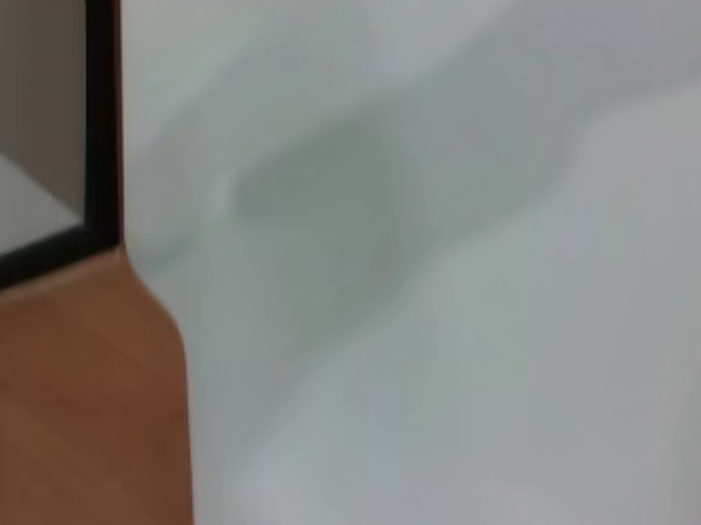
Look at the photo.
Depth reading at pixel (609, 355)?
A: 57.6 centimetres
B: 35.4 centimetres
B

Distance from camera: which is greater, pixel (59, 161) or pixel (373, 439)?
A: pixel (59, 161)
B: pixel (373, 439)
A

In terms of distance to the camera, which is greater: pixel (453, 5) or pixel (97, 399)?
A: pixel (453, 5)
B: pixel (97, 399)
B

